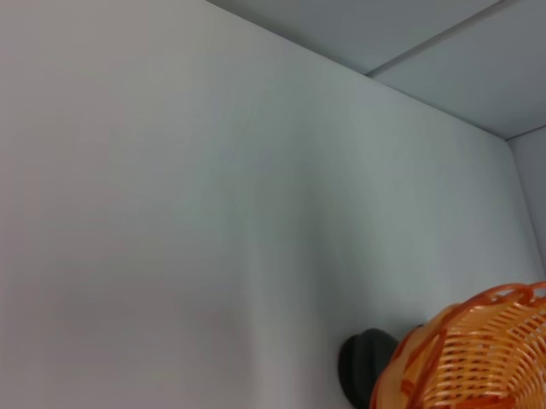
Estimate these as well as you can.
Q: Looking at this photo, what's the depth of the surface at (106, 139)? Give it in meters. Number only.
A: 0.292
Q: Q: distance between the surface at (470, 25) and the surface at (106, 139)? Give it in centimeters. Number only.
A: 33.4
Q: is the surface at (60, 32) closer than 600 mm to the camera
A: Yes.
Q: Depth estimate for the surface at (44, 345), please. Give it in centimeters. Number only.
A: 24.5
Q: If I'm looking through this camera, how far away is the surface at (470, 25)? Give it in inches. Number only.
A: 18.0
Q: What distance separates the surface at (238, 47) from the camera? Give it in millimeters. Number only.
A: 387
